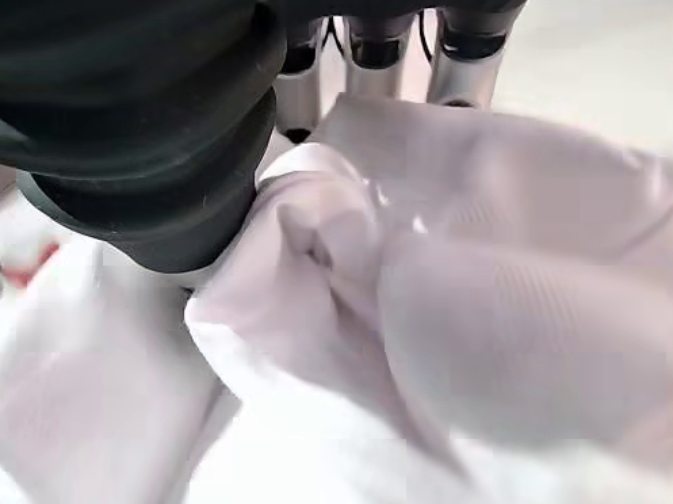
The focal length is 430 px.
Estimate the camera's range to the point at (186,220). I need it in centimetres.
Its depth is about 6.0 cm.
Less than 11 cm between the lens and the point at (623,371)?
Yes
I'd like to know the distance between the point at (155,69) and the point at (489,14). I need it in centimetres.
The distance is about 7.8 cm.
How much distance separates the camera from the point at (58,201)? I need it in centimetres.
About 5.8 cm.
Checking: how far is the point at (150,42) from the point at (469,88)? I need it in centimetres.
Close to 10.8 cm.
